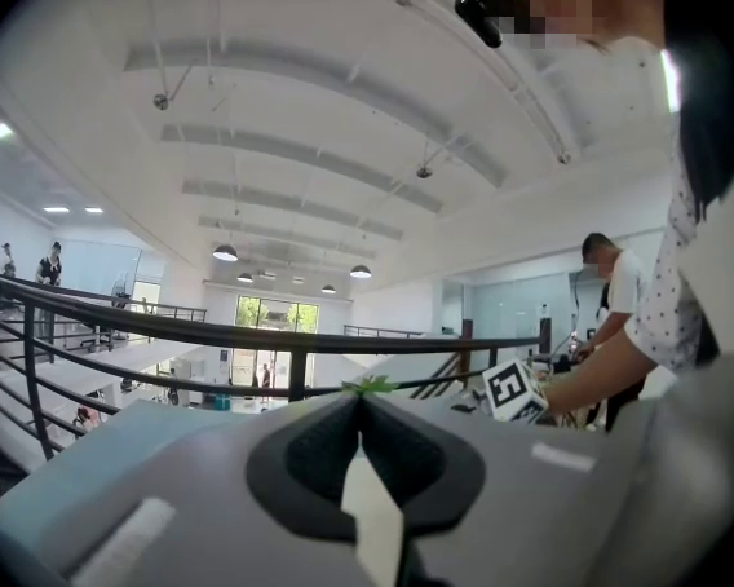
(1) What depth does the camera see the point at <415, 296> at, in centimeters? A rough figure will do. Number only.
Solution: 518
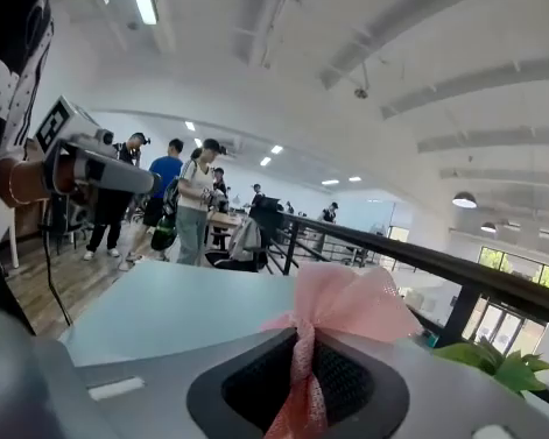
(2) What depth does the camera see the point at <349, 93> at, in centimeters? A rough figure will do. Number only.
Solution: 315
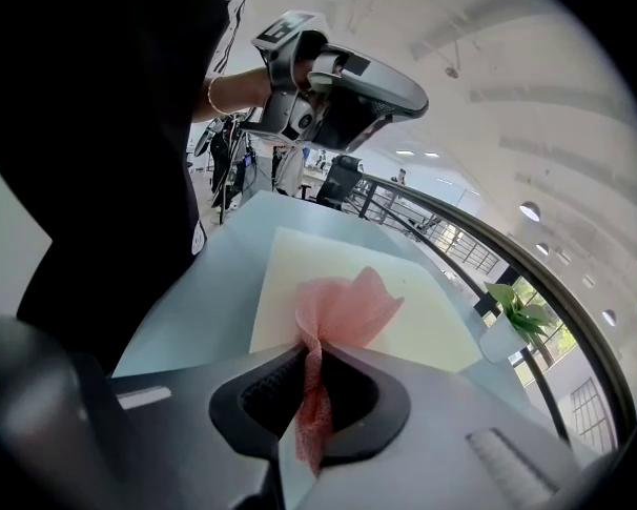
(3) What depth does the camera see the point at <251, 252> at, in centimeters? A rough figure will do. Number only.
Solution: 28
